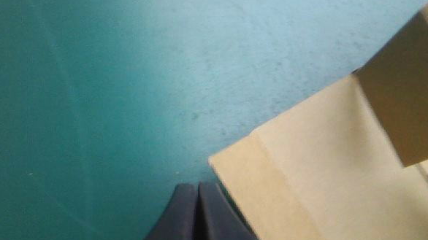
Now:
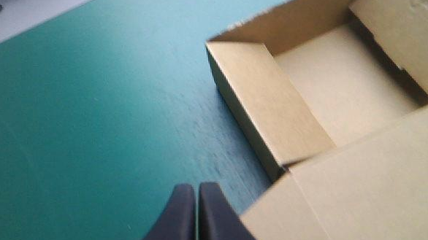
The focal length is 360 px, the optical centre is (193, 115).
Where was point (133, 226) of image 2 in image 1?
[180, 177]
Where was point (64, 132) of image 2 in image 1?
[110, 32]
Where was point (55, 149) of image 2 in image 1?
[94, 51]
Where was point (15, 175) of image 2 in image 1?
[35, 69]
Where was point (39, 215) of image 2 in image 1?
[61, 130]
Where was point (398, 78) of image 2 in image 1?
out of view
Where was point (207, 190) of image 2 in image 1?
on the gripper
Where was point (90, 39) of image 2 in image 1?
out of view
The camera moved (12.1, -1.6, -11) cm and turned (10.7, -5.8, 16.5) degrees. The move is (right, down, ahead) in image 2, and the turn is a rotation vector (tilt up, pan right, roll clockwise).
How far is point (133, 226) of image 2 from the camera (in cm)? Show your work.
In image 1: (180, 177)
Lens distortion: small
Corrected for the turn = (180, 177) rotated by (-10.7, 5.8, -16.5) degrees = (246, 245)
Shift in x = 246 - 133 = 113 px
Pixels from centre = 246 - 193 = 53 px
Depth = (focal length · move right - pixels from centre · move ahead) / shift = (360 · 12.1 - 53 · (-11)) / 113 = (4356 - (-583)) / 113 = 4939 / 113 = 43.7 cm
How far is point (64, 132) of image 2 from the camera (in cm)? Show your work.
In image 1: (110, 32)
Lens distortion: small
Corrected for the turn = (110, 32) rotated by (-10.7, 5.8, -16.5) degrees = (139, 121)
Shift in x = 139 - 64 = 75 px
Pixels from centre = 139 - 193 = -54 px
Depth = (focal length · move right - pixels from centre · move ahead) / shift = (360 · 12.1 - (-54) · (-11)) / 75 = (4356 - 594) / 75 = 3762 / 75 = 50.2 cm
